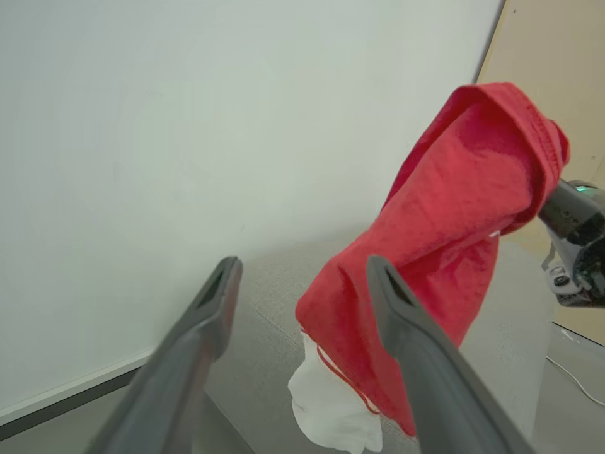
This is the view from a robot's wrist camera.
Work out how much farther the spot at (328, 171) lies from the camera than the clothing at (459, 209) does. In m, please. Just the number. 0.76
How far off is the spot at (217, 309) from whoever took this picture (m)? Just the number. 0.08
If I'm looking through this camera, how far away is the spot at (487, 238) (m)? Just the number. 0.16
